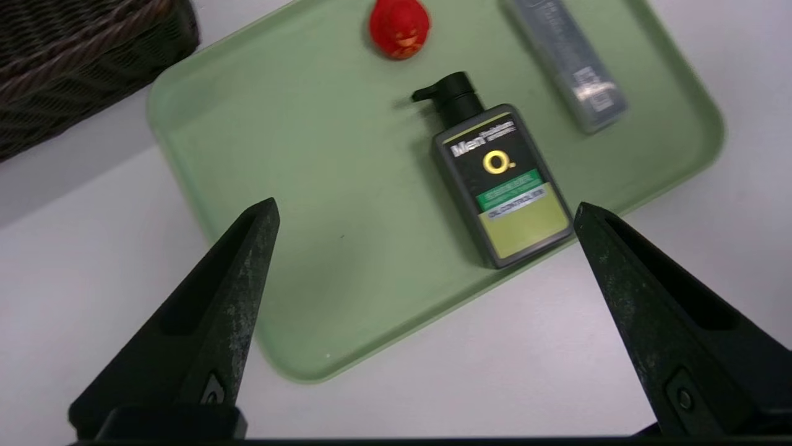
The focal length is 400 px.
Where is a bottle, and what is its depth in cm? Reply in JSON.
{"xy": [501, 180], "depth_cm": 26.7}
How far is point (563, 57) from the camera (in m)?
0.296
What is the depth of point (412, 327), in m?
0.294
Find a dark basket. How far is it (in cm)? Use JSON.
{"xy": [68, 68], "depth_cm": 22.4}
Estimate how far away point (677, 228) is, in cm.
29.8
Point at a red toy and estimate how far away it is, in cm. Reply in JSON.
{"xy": [399, 27], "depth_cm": 28.0}
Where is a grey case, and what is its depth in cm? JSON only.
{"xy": [565, 68], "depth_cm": 29.5}
